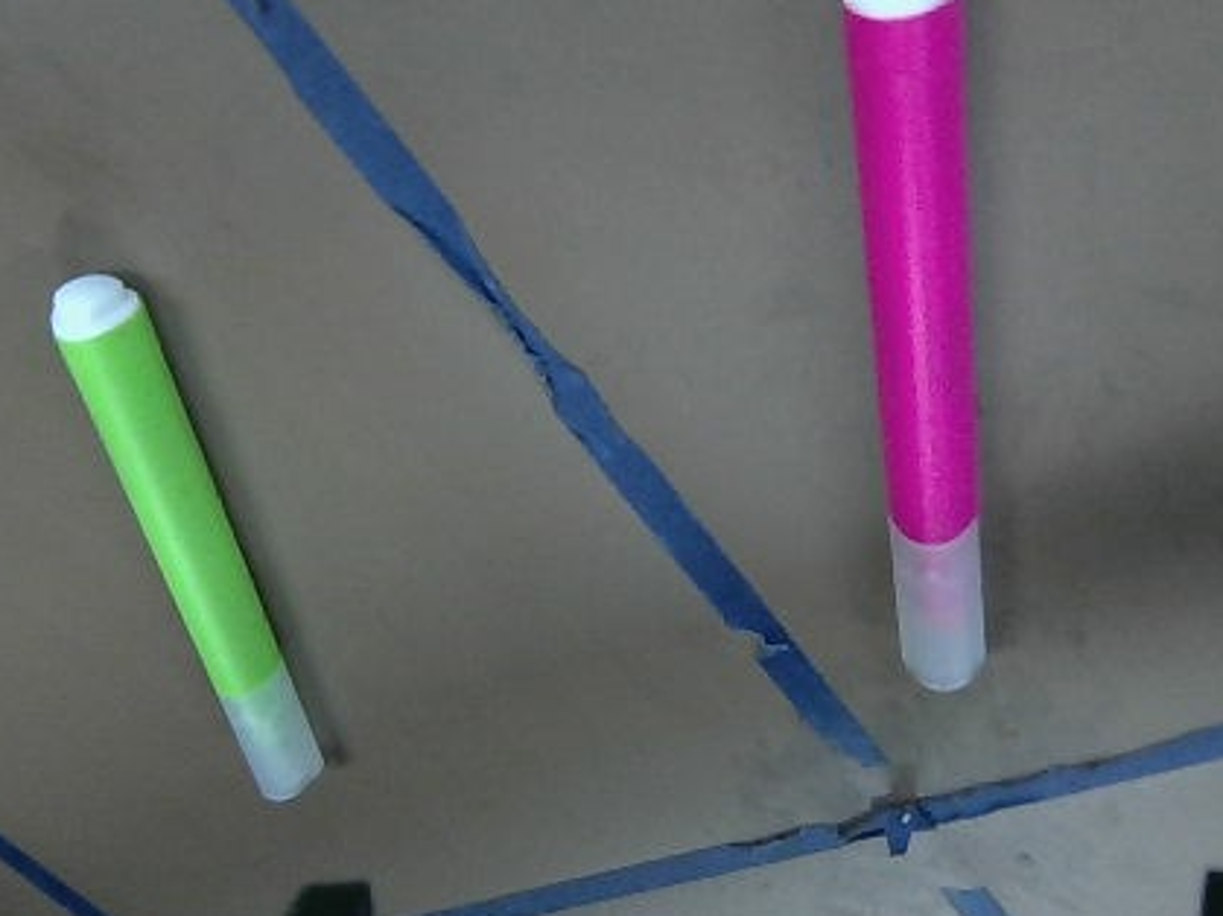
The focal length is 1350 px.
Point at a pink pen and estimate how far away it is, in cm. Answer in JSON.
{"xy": [903, 18], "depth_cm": 17.5}
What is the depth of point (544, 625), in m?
0.28
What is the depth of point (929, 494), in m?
0.22
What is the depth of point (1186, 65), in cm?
18.5
